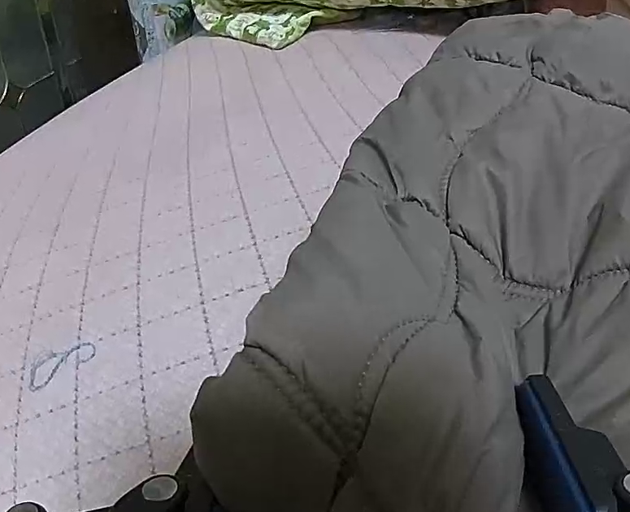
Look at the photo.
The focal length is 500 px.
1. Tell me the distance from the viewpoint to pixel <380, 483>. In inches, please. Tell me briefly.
From the lens, pixel <380, 483> is about 3.2in away.
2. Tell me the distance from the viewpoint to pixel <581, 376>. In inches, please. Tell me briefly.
From the lens, pixel <581, 376> is about 4.0in away.
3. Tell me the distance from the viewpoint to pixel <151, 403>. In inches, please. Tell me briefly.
From the lens, pixel <151, 403> is about 7.7in away.
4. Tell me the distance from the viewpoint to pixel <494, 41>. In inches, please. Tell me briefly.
From the lens, pixel <494, 41> is about 7.8in away.
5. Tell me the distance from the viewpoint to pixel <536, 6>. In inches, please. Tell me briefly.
From the lens, pixel <536, 6> is about 20.4in away.
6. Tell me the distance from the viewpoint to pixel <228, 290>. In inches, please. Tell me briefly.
From the lens, pixel <228, 290> is about 9.8in away.
